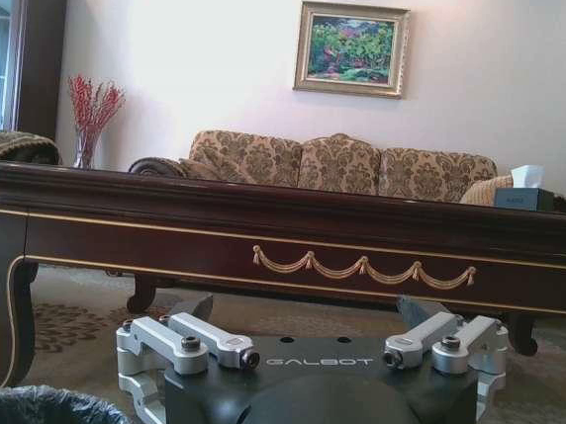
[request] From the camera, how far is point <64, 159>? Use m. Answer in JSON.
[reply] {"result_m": 2.87}
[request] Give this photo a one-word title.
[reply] Lounge
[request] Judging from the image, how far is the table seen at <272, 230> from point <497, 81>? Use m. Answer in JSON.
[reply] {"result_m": 2.68}
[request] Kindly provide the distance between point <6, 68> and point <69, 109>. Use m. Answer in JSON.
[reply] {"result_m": 0.48}
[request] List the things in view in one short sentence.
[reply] There is a table, a sofa, a framed painting, a vase of red stems, a tissue box, a rug and a gripper.
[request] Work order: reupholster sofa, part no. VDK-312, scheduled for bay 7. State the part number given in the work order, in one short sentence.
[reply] The part number is VDK-312.
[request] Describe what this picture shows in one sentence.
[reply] A robot gripper faces a dark wooden table with gold trim, with a patterned sofa and a framed painting behind it.
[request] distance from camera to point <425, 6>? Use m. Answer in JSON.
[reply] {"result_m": 2.78}
